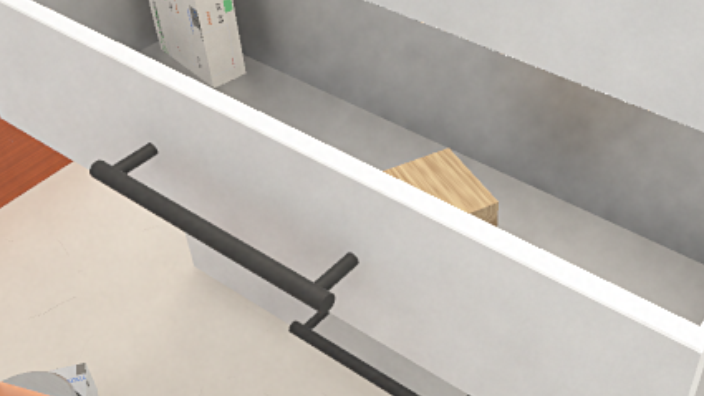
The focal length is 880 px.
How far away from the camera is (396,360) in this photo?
2.344 ft

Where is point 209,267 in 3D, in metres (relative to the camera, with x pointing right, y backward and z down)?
(-0.132, -0.853, 0.066)

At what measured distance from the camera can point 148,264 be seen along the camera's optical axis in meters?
0.893

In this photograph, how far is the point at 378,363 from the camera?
2.422ft

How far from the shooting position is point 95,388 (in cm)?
77.1

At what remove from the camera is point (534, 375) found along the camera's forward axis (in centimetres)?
39.6

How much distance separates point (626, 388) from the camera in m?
0.357

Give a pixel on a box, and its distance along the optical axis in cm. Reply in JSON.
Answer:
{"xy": [192, 12], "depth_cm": 62.8}

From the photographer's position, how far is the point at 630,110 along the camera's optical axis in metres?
0.473

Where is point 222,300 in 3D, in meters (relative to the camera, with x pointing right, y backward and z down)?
(-0.119, -0.849, 0.096)

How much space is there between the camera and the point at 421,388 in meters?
0.713
